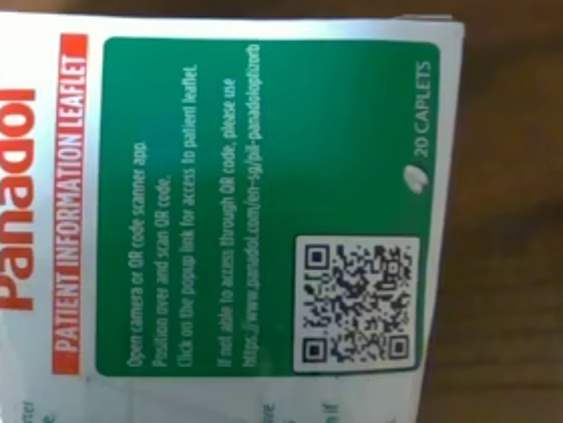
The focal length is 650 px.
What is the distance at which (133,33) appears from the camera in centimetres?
6.1

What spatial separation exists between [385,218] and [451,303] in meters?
0.041

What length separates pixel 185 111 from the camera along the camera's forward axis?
0.062m

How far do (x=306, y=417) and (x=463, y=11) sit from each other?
0.206ft

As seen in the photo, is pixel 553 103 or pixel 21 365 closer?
pixel 21 365

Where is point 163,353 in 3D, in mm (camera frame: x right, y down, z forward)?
(-11, 14, 62)

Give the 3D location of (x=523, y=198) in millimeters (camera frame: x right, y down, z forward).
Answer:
(35, -2, 99)

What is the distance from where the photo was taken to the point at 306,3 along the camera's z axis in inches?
3.71

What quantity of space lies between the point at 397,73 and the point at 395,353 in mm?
27

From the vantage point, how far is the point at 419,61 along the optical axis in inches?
2.53

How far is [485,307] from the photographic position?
3.94 inches

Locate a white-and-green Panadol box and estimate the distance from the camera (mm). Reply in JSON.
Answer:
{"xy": [212, 246], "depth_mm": 62}

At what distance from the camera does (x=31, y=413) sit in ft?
0.199

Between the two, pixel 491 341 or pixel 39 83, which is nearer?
pixel 39 83

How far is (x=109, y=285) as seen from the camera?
0.061m

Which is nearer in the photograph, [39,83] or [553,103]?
[39,83]

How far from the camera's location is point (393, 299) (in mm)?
64
